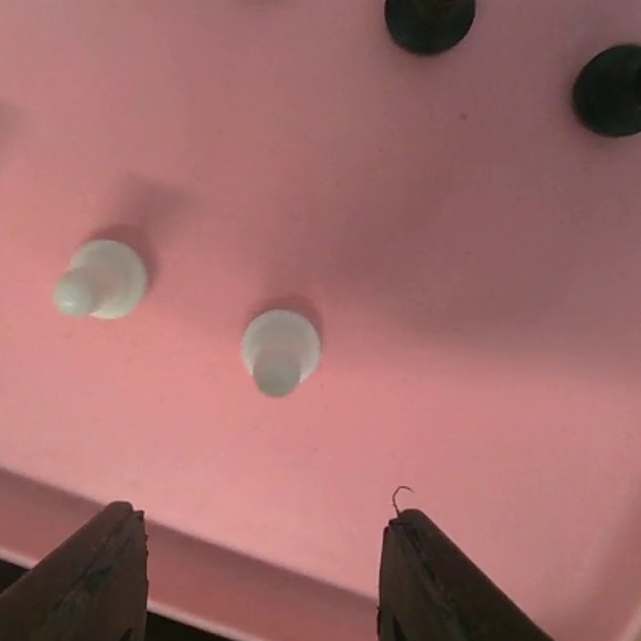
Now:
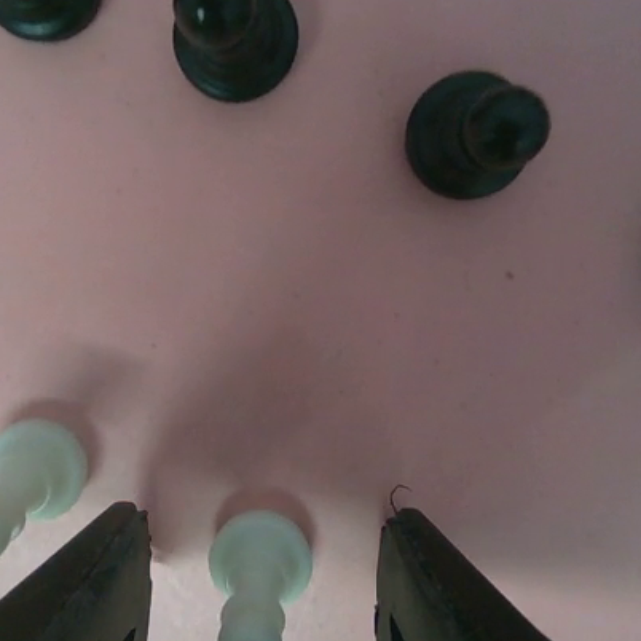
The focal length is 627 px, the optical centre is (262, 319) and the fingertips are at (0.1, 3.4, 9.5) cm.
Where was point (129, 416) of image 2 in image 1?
[181, 238]
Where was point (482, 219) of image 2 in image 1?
[441, 71]
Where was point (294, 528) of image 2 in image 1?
[307, 323]
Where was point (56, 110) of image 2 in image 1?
out of view
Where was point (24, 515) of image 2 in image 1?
[102, 302]
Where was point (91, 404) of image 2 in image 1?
[151, 228]
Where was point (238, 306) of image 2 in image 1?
[262, 149]
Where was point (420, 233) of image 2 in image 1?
[396, 84]
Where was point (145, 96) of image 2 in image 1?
out of view
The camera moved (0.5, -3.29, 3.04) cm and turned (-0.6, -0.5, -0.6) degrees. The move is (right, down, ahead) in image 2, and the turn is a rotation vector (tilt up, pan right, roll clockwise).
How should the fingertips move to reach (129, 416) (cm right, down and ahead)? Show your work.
Match in image 1: (181, 238)
Lens distortion: small
Corrected for the turn = (181, 238) rotated by (0.6, 0.5, 0.6) degrees = (187, 231)
Disparity in y = 231 - 416 = -185 px
Pixels from centre = 231 - 319 = -88 px
Depth = (focal length * move down - pixels from centre * move ahead) / disparity = (627 * (-3.29) - (-88) * 3.04) / (-185) = (-2062.83 - (-267.52)) / (-185) = -1795.31 / (-185) = 9.7 cm
Right of the camera = (x - centre x) * depth / focal length = (129 - 262) * 9.7 / 627 = -2.1 cm
Down from the camera = (y - centre y) * depth / focal length = (416 - 319) * 9.7 / 627 = 1.5 cm
Offset = (right, down, depth) - fingertips = (-2.1, 1.5, 9.7) - (0.1, 3.4, 9.5) = (-2.2, -1.9, 0.2) cm
Would the fingertips close on that exact spot? maybe
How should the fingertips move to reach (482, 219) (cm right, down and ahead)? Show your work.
Match in image 1: (441, 71)
Lens distortion: small
Corrected for the turn = (441, 71) rotated by (0.6, 0.5, 0.6) degrees = (450, 65)
Disparity in y = 65 - 219 = -154 px
Pixels from centre = 65 - 319 = -254 px
Depth = (focal length * move down - pixels from centre * move ahead) / disparity = (627 * (-3.29) - (-254) * 3.04) / (-154) = (-2062.83 - (-772.16)) / (-154) = -1290.67 / (-154) = 8.4 cm
Right of the camera = (x - centre x) * depth / focal length = (482 - 262) * 8.4 / 627 = 2.9 cm
Down from the camera = (y - centre y) * depth / focal length = (219 - 319) * 8.4 / 627 = -1.3 cm
Offset = (right, down, depth) - fingertips = (2.9, -1.3, 8.4) - (0.1, 3.4, 9.5) = (2.8, -4.7, -1.1) cm
Would the fingertips close on that exact spot? no
